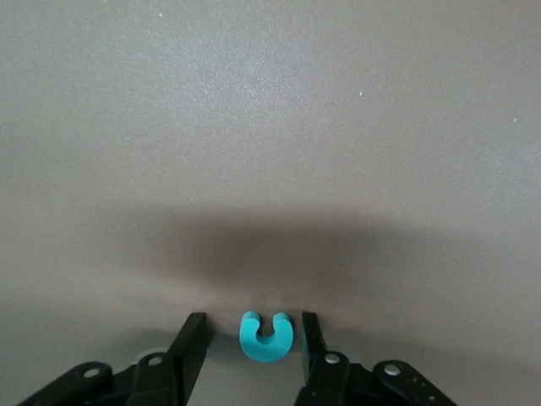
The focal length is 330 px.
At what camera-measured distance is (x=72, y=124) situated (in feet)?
0.46

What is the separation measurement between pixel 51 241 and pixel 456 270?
0.618 ft

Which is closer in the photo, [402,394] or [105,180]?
[402,394]

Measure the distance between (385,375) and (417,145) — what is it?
9.5 cm

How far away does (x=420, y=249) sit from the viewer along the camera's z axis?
5.98 inches

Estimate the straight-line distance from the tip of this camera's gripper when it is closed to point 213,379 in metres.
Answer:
0.03

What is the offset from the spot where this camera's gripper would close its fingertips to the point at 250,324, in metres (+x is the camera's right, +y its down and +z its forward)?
(0.000, -0.008, -0.014)

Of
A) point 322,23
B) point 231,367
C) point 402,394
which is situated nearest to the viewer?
point 402,394

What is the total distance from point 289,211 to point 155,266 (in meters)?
0.07

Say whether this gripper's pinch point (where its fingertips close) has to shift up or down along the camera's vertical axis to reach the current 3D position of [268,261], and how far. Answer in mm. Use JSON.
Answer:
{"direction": "up", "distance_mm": 37}

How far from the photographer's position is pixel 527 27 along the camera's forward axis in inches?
5.47

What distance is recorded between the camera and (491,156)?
5.76 inches

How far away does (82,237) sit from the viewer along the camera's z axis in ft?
0.49

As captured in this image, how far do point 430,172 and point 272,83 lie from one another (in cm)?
8.1

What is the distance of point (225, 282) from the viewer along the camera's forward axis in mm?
152

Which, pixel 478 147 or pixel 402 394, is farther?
pixel 478 147

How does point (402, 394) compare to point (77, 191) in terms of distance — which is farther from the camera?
point (77, 191)

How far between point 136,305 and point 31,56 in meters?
0.12

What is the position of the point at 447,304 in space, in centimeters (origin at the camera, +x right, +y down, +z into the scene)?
(8.4, 4.7, 15.6)

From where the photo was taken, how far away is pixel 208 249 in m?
0.15

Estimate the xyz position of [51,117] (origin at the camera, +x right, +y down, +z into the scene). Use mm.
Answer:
(-96, -38, 141)

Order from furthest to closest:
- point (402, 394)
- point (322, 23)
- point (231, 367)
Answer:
point (231, 367) > point (322, 23) > point (402, 394)

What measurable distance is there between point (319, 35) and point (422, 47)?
45 millimetres

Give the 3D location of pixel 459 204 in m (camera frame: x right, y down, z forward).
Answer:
(0.085, -0.001, 0.149)

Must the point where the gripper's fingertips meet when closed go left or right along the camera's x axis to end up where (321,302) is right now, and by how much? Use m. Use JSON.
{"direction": "right", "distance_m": 0.033}

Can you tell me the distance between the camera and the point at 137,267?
15.1 centimetres

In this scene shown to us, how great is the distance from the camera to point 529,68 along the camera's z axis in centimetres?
14.1
